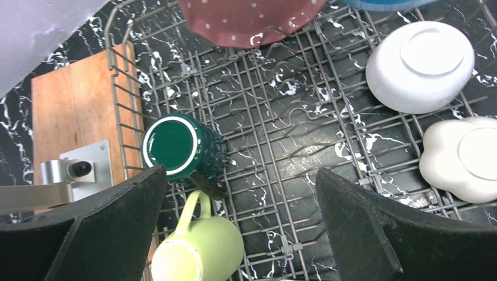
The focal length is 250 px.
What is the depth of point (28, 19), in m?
0.45
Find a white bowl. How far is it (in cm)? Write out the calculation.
Pixel: (419, 64)
Endpoints: (389, 35), (453, 99)
Size in pixels = sqrt((453 - 389)**2 + (99 - 35)**2) = 91 px
Physical size ~ 10.2 cm
Distance from the camera = focal length * physical size / size in pixels = 250 * 10.2 / 91 = 28.0 cm
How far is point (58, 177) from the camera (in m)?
0.35
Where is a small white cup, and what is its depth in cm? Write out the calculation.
Pixel: (463, 158)
Endpoints: (458, 120), (458, 196)
Size in pixels = 196 - 120 = 76 px
Physical size ~ 8.4 cm
Distance from the camera = focal length * physical size / size in pixels = 250 * 8.4 / 76 = 27.6 cm
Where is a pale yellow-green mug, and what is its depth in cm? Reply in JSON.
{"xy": [205, 249], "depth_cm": 25.6}
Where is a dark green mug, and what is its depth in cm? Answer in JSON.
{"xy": [176, 146], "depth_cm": 29.2}
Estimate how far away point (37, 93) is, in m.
0.48
